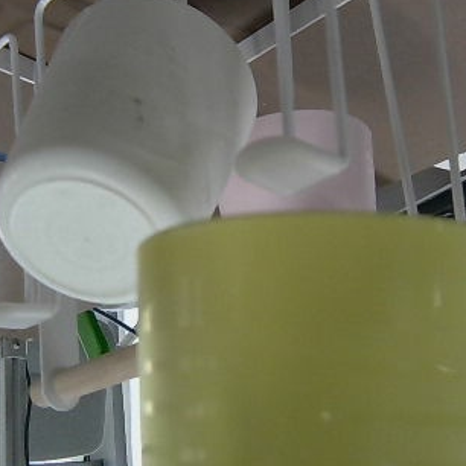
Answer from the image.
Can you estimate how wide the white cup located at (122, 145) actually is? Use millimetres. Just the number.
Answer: 62
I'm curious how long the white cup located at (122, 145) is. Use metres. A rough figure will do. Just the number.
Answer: 0.10
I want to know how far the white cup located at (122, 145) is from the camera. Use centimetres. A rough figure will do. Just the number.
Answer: 18
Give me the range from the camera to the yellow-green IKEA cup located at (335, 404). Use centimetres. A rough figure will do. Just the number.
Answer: 11
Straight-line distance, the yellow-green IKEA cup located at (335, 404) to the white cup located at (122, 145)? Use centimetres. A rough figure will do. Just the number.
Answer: 10
